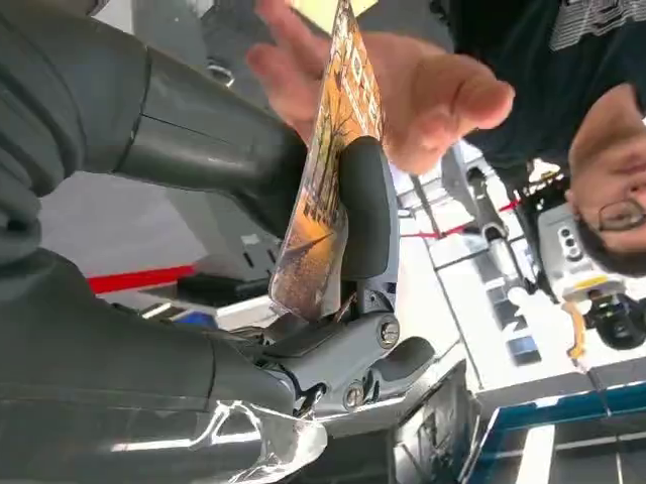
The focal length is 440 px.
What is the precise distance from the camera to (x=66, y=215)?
2658 millimetres

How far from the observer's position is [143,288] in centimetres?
123.7

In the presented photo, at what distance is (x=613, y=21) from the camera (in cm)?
72.5

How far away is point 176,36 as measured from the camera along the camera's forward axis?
1.353 m

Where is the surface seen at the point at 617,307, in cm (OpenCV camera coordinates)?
(114.4, 25.4, 163.5)

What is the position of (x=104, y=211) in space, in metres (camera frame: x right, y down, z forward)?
(-1.372, -0.193, 2.800)

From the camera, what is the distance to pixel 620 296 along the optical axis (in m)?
1.624

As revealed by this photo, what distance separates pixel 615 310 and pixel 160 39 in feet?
6.112

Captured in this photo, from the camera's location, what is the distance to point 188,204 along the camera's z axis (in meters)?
1.253

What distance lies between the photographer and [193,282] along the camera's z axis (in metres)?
1.227

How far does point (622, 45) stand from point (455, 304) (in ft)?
18.424

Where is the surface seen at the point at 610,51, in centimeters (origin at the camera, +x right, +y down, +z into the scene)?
(49.1, -32.5, 72.0)

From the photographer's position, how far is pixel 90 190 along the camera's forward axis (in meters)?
2.489

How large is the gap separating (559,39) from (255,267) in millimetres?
878

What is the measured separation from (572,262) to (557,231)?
13.2 centimetres

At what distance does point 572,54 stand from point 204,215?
936 mm

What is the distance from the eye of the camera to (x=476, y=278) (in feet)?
19.477
